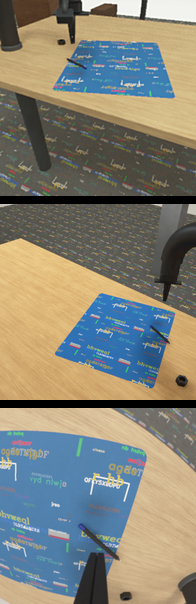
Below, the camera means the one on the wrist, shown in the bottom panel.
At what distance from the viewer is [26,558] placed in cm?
29.0

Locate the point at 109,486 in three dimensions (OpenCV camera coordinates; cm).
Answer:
(1.7, -3.0, 20.2)

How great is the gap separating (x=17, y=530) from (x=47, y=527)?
7.8 cm

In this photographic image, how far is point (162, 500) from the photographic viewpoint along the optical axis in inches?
8.16

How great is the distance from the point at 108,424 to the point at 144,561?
0.28 meters

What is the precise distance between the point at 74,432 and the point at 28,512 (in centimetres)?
16.3

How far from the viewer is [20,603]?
472 mm

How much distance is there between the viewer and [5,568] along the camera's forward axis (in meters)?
0.33

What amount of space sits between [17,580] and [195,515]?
1.765 feet

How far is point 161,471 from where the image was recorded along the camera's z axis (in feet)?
0.61

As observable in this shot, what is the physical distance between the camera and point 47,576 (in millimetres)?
316

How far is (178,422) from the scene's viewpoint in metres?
0.81

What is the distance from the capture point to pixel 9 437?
172mm

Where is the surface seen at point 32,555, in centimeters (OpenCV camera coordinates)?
(-15.9, 11.6, 28.2)

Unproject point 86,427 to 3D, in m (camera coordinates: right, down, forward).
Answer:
(-0.018, -0.109, 0.167)

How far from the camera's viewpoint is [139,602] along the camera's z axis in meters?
0.37

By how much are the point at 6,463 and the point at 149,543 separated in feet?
1.01
